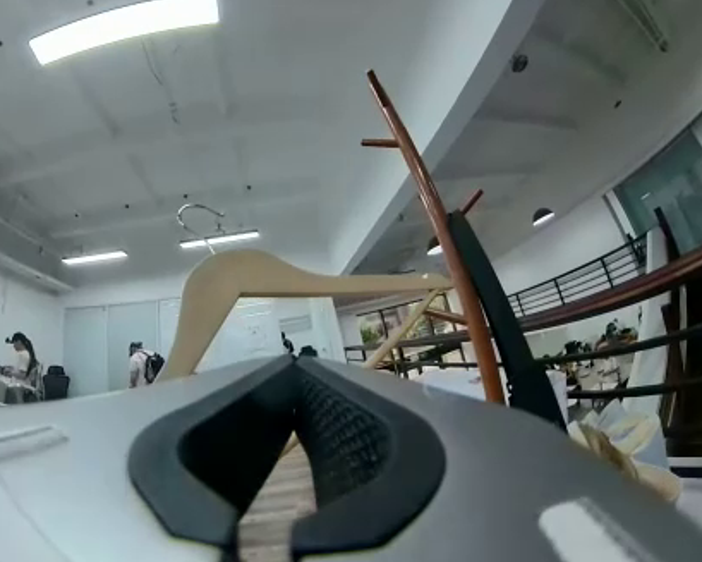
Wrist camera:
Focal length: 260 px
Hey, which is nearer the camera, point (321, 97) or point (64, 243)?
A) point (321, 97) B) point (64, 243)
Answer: A)
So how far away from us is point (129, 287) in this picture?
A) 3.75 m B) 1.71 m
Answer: A)
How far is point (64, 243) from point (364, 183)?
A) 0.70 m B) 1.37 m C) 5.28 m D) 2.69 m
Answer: C)
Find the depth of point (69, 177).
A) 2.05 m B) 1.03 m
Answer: A)
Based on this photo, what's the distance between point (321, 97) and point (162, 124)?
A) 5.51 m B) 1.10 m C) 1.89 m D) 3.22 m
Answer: C)
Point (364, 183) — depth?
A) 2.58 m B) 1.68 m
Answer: A)
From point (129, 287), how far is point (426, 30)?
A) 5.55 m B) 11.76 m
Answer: A)
